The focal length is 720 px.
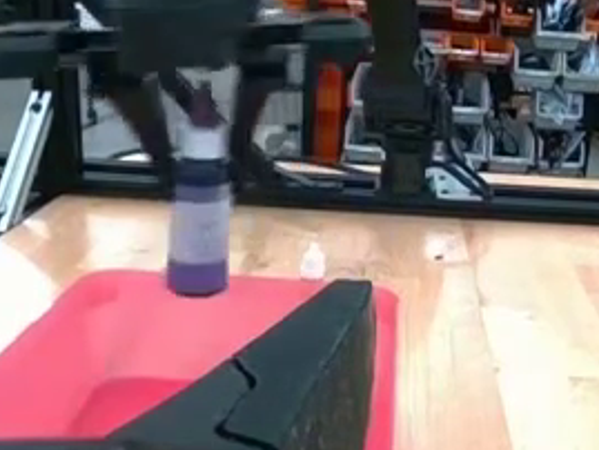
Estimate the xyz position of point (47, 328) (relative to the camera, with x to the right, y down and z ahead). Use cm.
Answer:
(-13.0, 5.3, 41.3)

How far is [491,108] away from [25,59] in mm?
1913

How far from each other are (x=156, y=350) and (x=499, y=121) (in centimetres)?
184.8

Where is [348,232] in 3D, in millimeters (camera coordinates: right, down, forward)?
(51, 7, 719)

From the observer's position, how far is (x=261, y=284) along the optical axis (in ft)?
1.44

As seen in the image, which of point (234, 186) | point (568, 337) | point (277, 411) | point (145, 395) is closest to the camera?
point (277, 411)

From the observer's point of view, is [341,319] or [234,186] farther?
[234,186]

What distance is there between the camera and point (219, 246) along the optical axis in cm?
41.3

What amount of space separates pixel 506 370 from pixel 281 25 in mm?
272

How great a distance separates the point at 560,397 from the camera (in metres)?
0.44

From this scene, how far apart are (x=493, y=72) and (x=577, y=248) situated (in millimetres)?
1501

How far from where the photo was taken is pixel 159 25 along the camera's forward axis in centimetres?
30.6

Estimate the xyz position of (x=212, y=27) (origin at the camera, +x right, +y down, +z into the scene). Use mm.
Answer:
(-35, -83, 309)

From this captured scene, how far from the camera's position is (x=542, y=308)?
22.02 inches

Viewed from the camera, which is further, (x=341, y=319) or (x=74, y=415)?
(x=74, y=415)

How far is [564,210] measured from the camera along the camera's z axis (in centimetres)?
75.1

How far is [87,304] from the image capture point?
17.60 inches

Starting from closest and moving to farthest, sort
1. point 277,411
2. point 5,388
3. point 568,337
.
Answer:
point 277,411 < point 5,388 < point 568,337

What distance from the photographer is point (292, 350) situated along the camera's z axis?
0.08 m

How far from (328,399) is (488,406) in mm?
391

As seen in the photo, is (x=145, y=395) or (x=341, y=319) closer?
(x=341, y=319)

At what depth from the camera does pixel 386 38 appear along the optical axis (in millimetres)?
649

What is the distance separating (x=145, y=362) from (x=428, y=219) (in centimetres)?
38.0
